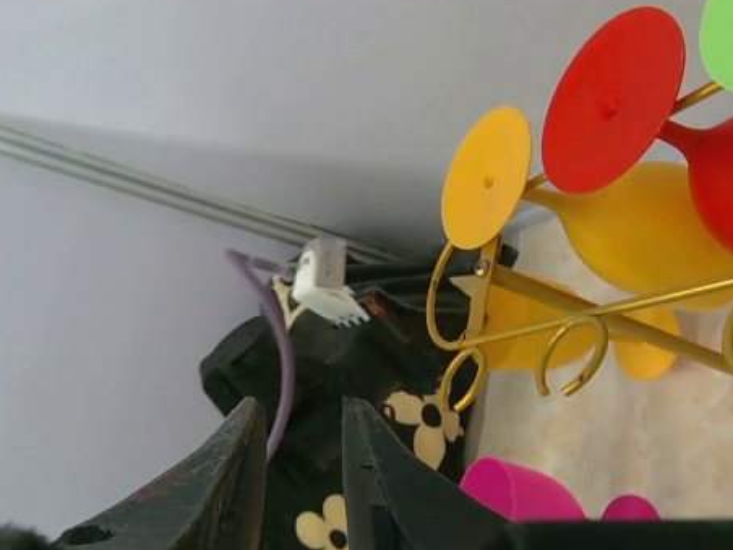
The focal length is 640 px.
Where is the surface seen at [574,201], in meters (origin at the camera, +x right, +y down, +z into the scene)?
(0.113, -0.039, 0.358)

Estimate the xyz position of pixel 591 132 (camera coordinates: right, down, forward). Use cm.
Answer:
(9.3, -5.9, 27.4)

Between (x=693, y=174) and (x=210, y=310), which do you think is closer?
(x=693, y=174)

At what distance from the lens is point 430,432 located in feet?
2.684

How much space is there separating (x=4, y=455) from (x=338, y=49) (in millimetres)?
689

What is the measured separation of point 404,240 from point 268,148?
312 mm

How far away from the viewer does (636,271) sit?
0.363 meters

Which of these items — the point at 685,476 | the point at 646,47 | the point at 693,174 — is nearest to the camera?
the point at 646,47

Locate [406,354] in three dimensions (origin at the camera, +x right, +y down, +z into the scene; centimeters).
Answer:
(3.0, 6.2, 49.5)

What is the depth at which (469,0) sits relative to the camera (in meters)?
0.559

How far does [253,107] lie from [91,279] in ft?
1.248

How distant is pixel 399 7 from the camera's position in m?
0.578

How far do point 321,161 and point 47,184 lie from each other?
0.421 metres

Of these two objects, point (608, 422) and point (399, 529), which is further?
point (608, 422)

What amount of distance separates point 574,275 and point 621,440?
0.217 meters

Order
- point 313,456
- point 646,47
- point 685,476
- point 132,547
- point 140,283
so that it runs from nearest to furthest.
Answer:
point 132,547
point 646,47
point 313,456
point 685,476
point 140,283

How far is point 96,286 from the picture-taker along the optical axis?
0.925 meters

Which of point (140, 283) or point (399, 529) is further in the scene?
point (140, 283)

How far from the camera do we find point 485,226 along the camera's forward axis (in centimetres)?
32.9

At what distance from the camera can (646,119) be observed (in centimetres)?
24.6

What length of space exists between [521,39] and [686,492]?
424 millimetres

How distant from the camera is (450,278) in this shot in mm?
885

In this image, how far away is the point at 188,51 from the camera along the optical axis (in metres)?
0.676
